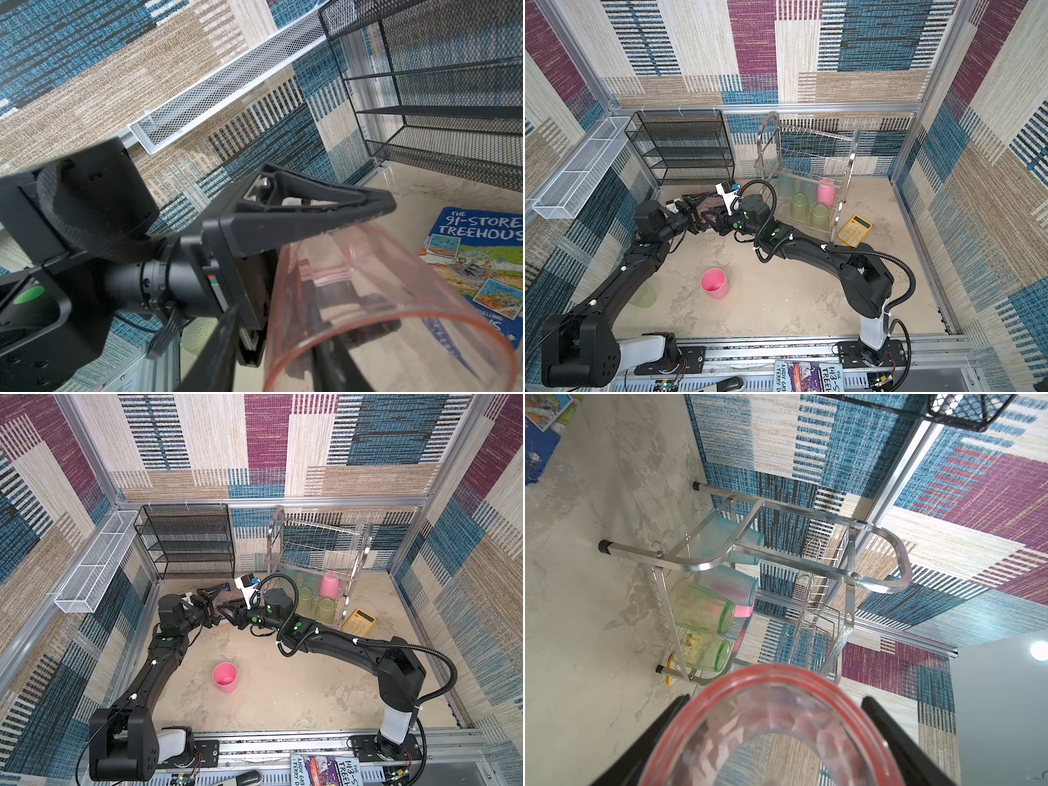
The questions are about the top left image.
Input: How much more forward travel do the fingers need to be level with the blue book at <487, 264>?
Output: 0.161 meters
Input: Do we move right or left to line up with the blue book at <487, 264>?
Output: right
